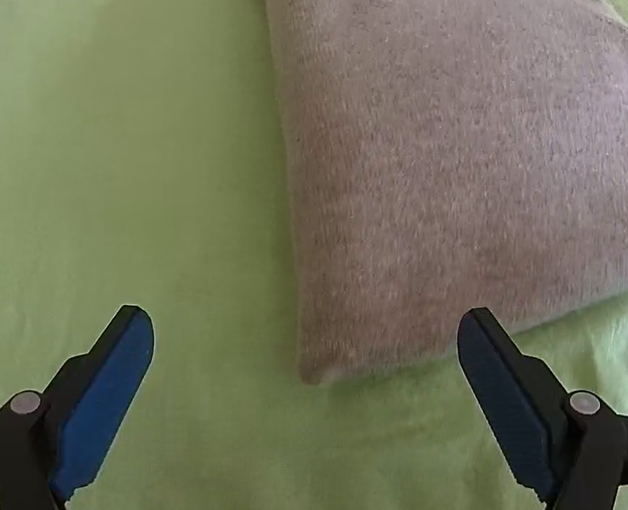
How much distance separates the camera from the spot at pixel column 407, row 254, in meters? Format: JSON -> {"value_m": 0.145}
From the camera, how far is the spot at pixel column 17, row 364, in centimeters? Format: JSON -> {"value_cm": 16.5}
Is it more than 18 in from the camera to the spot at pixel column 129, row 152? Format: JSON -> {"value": false}
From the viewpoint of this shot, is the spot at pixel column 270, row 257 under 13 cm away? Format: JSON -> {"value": false}
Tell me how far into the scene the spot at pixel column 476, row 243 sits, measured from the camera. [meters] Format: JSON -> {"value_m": 0.148}
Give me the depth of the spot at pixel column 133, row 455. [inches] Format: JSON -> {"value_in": 6.0}
